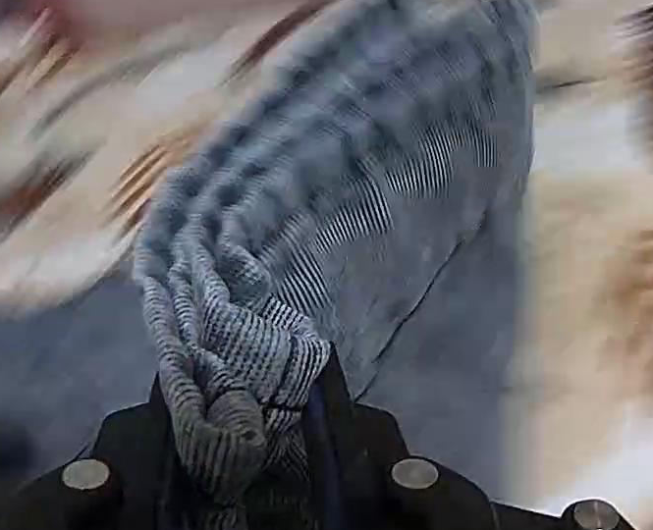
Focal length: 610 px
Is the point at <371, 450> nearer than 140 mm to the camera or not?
Yep.
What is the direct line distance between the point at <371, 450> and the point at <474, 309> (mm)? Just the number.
226
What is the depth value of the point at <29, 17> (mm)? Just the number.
706
